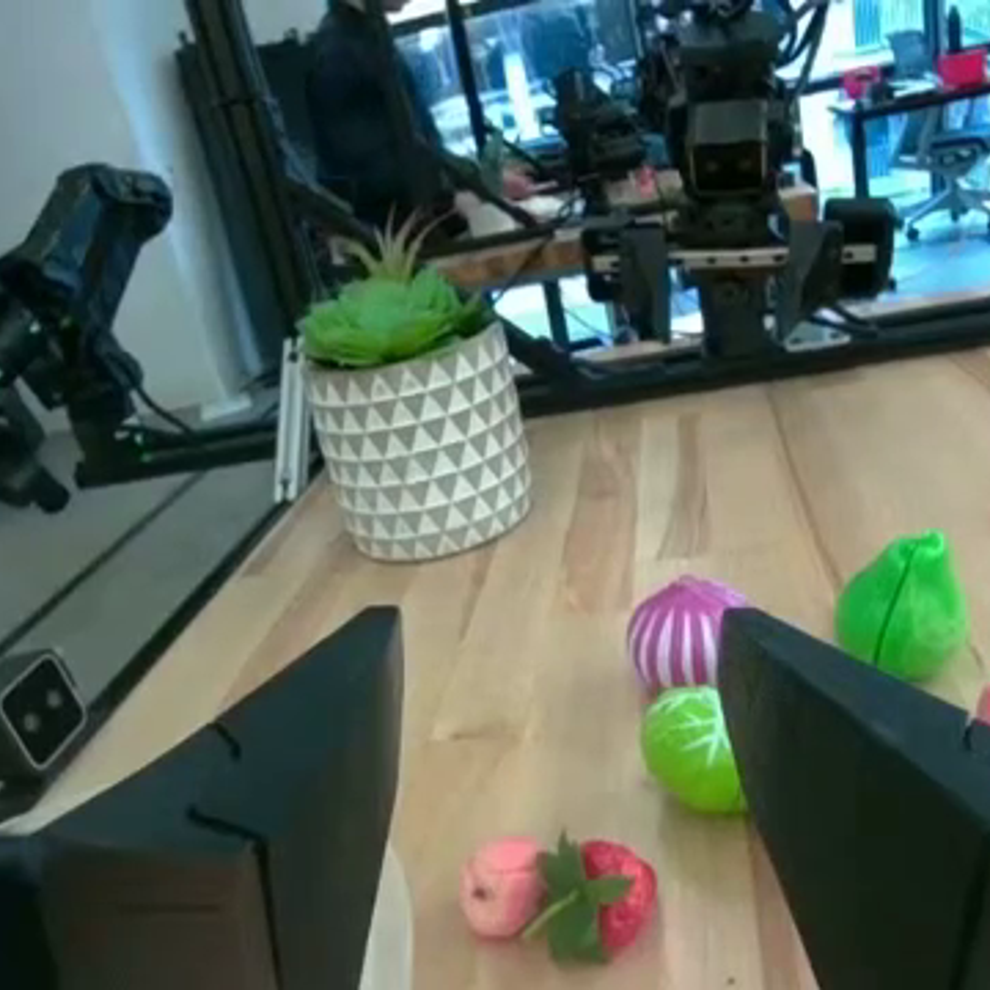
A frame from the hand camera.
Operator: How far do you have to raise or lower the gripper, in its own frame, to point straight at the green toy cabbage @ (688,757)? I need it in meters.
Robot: down 0.136 m
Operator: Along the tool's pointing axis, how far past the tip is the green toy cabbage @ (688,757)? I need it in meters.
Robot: roughly 0.161 m
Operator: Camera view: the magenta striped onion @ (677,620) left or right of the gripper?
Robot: right
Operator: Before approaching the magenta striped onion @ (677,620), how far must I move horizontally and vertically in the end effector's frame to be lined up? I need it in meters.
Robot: right 0.063 m, then down 0.123 m
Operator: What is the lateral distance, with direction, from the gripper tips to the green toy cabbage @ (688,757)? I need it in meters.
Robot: right 0.054 m
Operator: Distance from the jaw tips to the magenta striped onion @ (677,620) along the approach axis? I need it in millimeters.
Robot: roughly 237 mm
